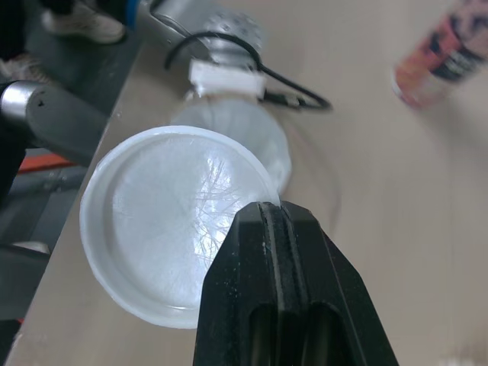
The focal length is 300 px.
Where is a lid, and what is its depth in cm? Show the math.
Position in the image: (153, 229)
Edge pixels: (112, 297), (222, 135)
Size in pixels = √((222 - 112)² + (297 - 135)²) = 196 px
Real size ≈ 6.8 cm
Depth = focal length · real size / size in pixels = 300 · 6.8 / 196 = 10.4 cm
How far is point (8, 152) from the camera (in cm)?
38.8
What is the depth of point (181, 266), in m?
0.110
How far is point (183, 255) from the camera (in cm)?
11.1
